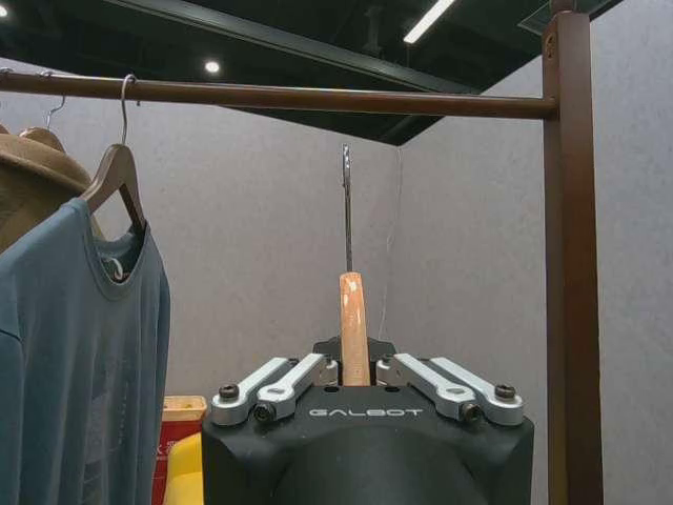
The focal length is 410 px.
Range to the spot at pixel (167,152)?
2.06 meters

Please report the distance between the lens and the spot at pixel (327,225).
2.36 meters

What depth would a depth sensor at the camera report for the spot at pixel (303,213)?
2.32 meters

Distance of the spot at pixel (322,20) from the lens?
3.62 meters

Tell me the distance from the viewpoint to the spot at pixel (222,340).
2.11 meters

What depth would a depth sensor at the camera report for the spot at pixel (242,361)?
2.14 meters

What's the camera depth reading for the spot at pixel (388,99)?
0.47 meters

